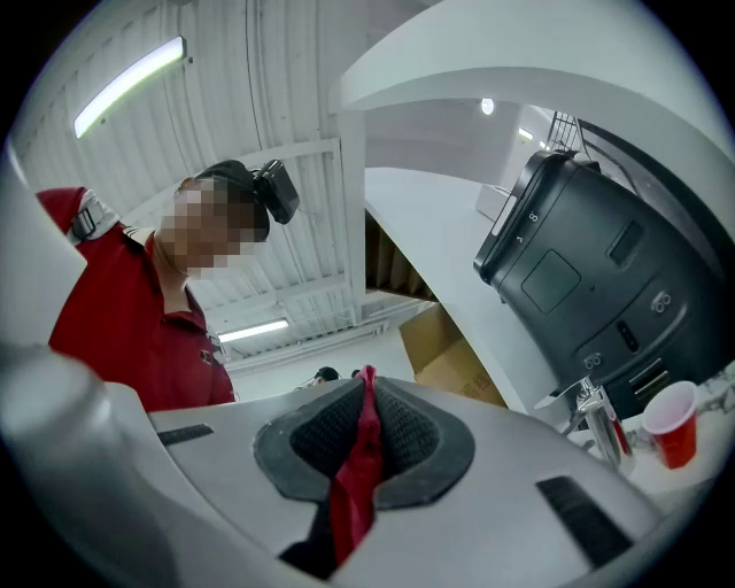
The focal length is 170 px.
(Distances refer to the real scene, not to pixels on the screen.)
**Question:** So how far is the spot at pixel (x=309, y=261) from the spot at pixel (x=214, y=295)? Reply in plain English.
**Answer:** Measured point to point, the spot at pixel (x=309, y=261) and the spot at pixel (x=214, y=295) are 1.52 m apart.

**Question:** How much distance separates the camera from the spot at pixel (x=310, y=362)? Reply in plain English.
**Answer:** The camera sees the spot at pixel (x=310, y=362) at a depth of 3.39 m.

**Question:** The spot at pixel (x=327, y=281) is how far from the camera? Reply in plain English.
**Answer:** The distance from the camera to the spot at pixel (x=327, y=281) is 2.53 m.

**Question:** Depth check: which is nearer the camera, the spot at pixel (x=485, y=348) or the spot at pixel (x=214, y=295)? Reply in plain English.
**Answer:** Of the spot at pixel (x=485, y=348) and the spot at pixel (x=214, y=295), the lower depth value goes to the spot at pixel (x=485, y=348).

